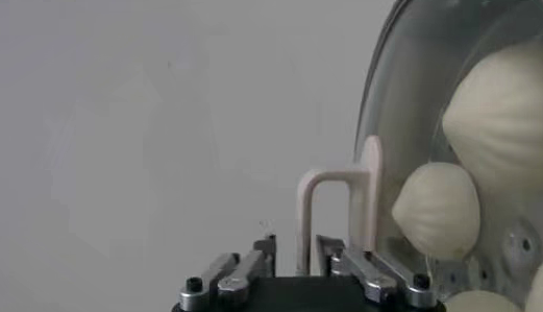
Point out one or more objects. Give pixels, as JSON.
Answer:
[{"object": "whitish handle", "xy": [304, 217]}]

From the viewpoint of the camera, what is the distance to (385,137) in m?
0.310

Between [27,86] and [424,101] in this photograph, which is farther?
[27,86]

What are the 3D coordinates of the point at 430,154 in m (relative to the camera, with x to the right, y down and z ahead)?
(0.147, -0.001, 0.311)

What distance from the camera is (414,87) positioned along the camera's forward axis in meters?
0.281

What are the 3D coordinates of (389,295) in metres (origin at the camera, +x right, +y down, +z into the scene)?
(0.053, 0.063, 0.150)

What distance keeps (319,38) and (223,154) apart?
22.0 cm

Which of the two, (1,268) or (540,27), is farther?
(1,268)

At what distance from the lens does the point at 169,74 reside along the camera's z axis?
0.505m

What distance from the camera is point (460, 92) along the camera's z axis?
19.3 cm

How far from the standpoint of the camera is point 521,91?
0.530 ft

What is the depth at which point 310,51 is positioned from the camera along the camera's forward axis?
19.65 inches

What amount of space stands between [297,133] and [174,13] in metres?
0.249

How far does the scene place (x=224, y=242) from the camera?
0.517m

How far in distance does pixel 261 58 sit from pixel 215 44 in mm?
70

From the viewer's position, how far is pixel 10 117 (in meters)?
0.517

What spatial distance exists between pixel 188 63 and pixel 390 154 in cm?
32.7

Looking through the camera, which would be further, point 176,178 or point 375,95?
point 176,178
